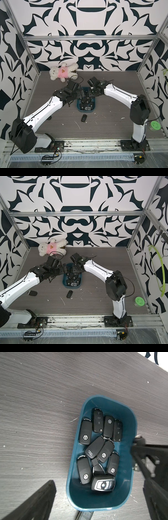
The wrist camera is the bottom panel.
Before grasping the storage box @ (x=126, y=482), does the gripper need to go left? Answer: Nope
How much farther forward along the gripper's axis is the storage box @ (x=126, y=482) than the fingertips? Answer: About 0.109 metres
